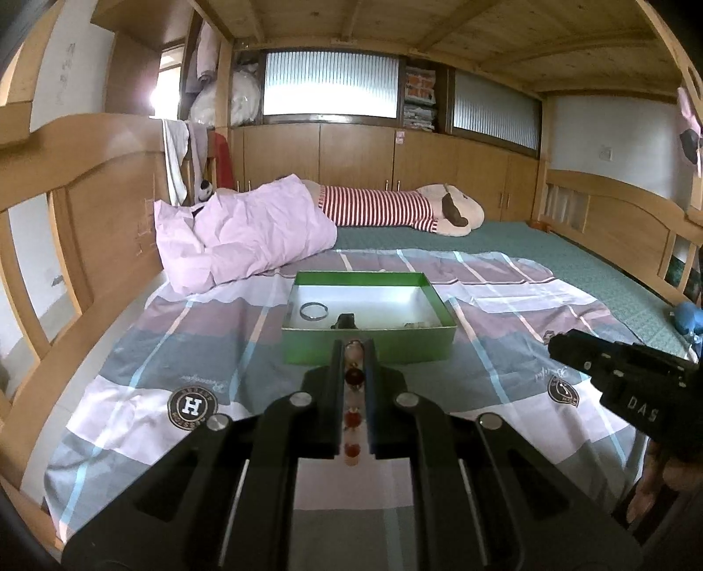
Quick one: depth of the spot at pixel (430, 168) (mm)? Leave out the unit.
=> 1328
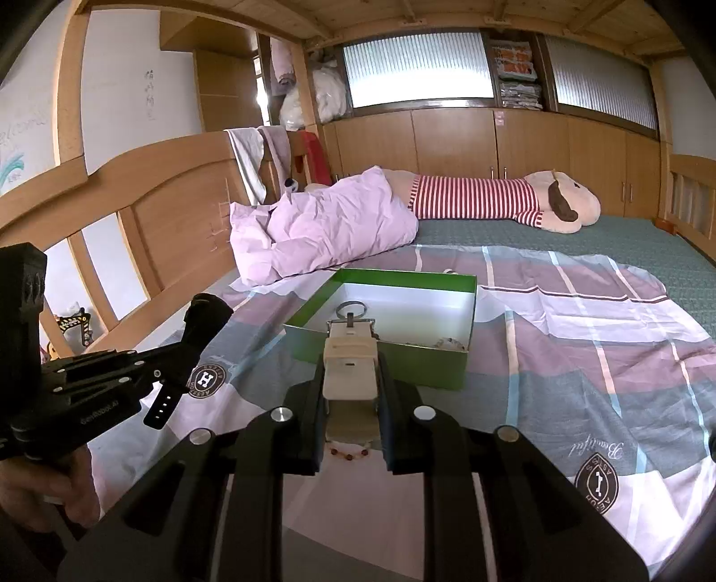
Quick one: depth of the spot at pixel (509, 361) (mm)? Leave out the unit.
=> 350
